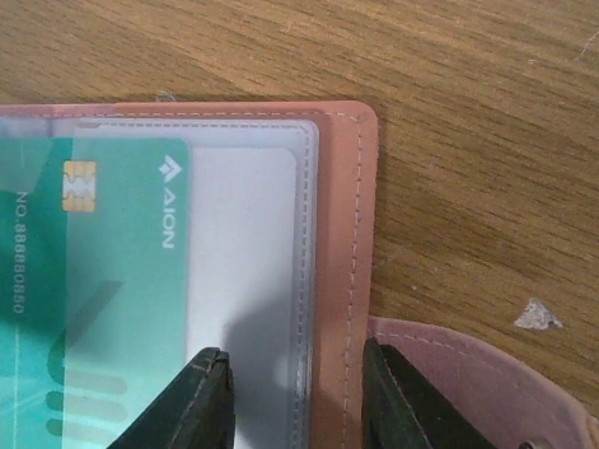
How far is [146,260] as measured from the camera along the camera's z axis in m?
0.102

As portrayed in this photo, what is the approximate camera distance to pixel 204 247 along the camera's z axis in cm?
9.9

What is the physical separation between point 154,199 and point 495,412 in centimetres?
7.6

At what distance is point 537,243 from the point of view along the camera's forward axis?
0.091 metres

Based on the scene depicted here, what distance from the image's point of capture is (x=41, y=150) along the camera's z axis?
107 mm

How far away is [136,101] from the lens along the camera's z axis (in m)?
0.112

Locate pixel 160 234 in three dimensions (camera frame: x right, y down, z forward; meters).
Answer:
(-0.028, 0.002, 0.101)

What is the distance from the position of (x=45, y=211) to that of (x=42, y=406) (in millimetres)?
43

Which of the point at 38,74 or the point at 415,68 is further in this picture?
the point at 38,74

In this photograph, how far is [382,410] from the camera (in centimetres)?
8.5

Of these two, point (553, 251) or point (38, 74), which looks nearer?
point (553, 251)

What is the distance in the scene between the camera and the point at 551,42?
0.290 ft

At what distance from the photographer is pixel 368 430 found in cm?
9.2

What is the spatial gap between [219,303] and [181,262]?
11 millimetres

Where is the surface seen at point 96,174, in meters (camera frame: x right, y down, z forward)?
(-0.043, -0.010, 0.104)

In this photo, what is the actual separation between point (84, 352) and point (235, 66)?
0.228ft

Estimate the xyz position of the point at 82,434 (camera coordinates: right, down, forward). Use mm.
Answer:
(-47, 45, 108)

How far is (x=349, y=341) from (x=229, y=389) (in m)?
0.025

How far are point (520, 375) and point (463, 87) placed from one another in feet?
0.177

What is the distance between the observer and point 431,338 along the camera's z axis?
0.313ft
